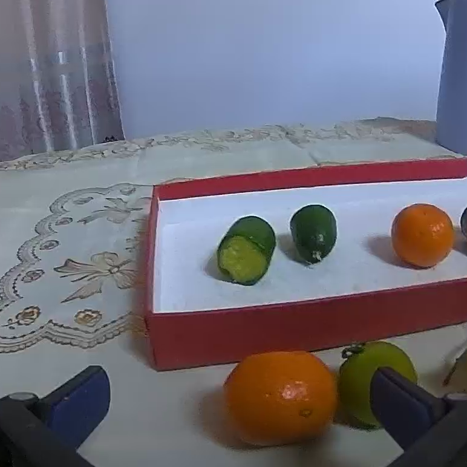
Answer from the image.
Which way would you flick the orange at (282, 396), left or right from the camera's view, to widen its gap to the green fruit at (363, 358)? left
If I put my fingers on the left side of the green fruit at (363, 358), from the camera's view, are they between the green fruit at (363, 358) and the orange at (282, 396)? yes
